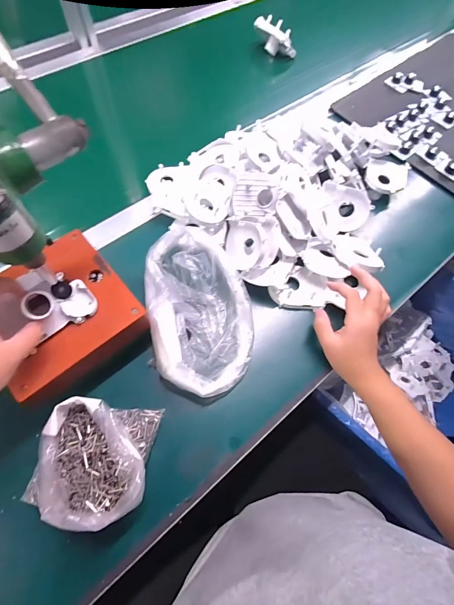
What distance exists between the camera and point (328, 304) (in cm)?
43.0

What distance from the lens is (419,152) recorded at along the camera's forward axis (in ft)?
1.86

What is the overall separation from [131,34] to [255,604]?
38.56 inches

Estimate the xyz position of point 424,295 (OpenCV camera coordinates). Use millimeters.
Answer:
(461, -15, 713)

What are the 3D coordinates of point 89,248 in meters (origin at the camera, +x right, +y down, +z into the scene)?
(-0.169, -0.067, 0.378)

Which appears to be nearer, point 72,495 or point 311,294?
point 72,495

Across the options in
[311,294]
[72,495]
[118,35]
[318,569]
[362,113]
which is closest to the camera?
[318,569]

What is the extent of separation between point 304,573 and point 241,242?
0.36m

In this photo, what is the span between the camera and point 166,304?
15.25 inches

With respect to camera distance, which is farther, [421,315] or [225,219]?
[421,315]

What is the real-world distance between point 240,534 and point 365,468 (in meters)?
0.24

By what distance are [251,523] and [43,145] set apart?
428 mm

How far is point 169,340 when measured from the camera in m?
0.37

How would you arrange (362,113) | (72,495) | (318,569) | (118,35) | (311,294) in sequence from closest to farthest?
(318,569) → (72,495) → (311,294) → (362,113) → (118,35)

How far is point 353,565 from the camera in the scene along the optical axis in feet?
0.69

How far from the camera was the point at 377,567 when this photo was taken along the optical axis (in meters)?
0.20

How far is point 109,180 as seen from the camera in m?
0.97

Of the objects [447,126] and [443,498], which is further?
[447,126]

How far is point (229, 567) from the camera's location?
1.049 ft

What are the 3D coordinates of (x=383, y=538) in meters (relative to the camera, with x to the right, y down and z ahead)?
(0.118, 0.178, 0.231)

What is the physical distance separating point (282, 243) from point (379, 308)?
0.15 metres

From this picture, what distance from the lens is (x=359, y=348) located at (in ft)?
1.20

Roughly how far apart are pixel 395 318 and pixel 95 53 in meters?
0.89
